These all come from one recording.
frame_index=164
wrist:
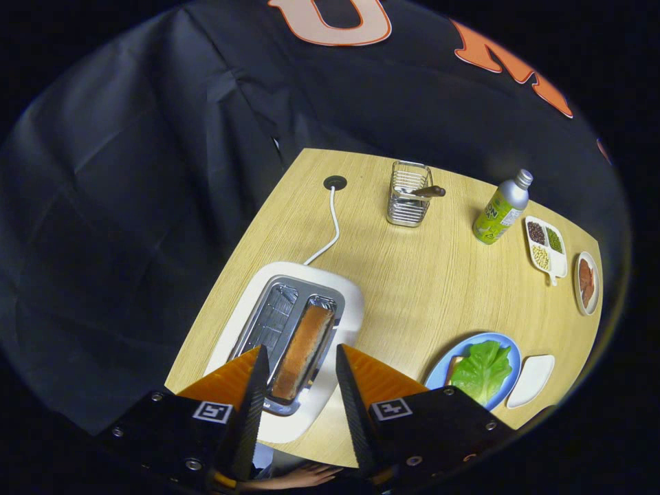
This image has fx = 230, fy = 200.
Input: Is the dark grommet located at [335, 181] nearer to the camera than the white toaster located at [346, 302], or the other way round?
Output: the white toaster
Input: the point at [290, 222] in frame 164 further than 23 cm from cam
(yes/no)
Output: yes
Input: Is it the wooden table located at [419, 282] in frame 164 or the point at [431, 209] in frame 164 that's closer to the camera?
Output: the wooden table located at [419, 282] in frame 164
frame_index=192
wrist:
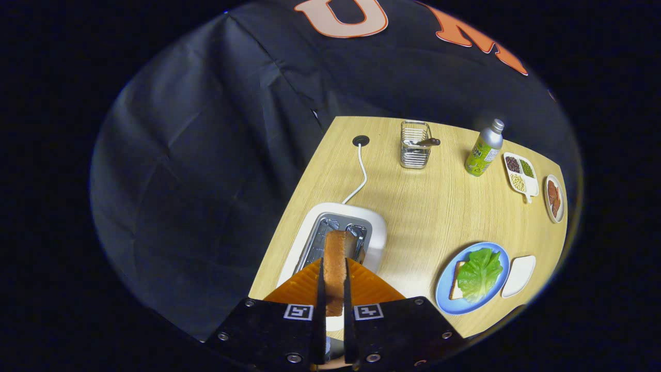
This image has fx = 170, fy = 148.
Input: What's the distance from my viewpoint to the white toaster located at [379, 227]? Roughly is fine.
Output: 22 cm
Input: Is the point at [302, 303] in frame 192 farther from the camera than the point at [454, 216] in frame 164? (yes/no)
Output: no
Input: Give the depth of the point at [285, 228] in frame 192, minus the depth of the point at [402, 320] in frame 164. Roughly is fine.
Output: 10 cm
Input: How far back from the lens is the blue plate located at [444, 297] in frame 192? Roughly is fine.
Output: 23 cm
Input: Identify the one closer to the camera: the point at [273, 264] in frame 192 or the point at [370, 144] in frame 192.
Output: the point at [273, 264] in frame 192
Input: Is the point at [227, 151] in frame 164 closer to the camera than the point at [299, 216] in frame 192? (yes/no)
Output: no
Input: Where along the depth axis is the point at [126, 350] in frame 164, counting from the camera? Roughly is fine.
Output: 43 cm
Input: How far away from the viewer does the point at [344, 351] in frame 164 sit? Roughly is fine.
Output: 13 cm
